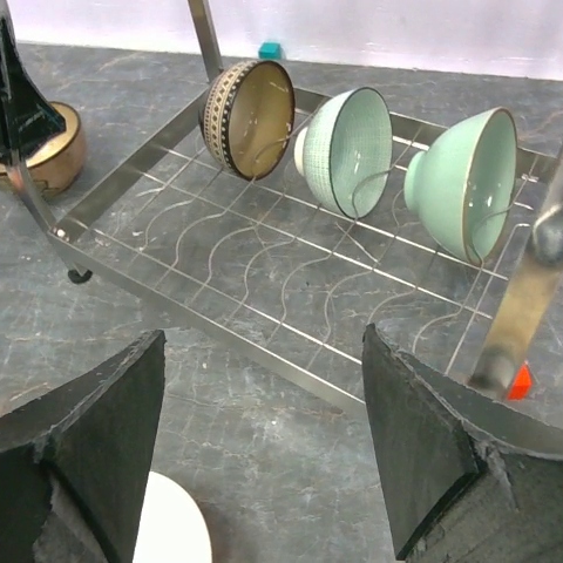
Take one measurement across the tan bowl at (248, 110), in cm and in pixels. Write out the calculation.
Actual span ≈ 10.9 cm
Edges: (223, 166), (277, 63)
Span in the image = sqrt((277 - 223)^2 + (166 - 63)^2) = 116 px
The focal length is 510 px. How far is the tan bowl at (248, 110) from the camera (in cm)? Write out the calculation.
Depth = focal length * actual span / span in the image = 510 * 10.9 / 116 = 47.9 cm
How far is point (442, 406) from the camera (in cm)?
8.8
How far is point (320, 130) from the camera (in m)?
0.420
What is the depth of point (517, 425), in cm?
7.9
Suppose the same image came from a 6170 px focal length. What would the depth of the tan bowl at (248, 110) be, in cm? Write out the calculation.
Depth = focal length * actual span / span in the image = 6170 * 10.9 / 116 = 579.8 cm
